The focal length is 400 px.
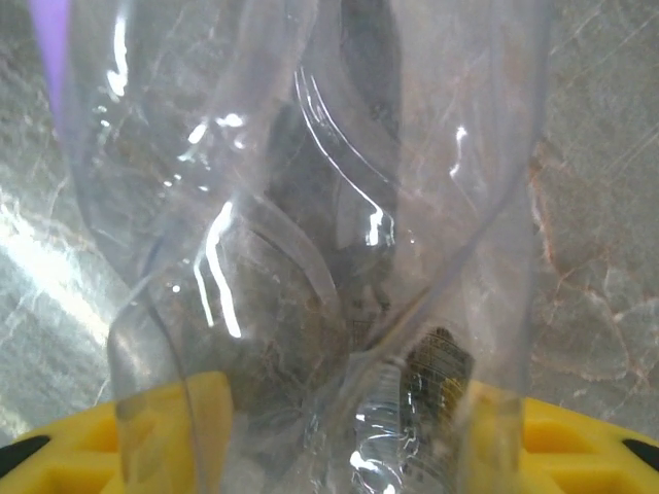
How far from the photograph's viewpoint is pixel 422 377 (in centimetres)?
9.0

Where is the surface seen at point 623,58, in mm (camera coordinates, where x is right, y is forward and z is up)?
(56, 78, 36)

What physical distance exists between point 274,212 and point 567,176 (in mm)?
61

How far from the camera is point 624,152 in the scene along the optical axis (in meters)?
0.08

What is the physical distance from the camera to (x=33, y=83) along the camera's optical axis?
0.255 feet

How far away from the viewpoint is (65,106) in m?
0.08

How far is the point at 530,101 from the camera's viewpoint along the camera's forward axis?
0.260 ft

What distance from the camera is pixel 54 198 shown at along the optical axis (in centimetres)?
8.3

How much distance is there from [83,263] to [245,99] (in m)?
0.05

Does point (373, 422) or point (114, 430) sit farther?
point (373, 422)

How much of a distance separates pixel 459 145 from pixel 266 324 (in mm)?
56

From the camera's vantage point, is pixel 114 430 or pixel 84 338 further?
pixel 84 338

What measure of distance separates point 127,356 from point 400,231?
0.221 feet

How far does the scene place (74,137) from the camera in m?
0.08

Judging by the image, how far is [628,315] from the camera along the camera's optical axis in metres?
0.09

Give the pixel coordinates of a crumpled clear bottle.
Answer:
(309, 206)

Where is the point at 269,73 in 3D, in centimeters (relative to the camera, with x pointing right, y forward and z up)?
(-1.2, 7.8, 3.3)
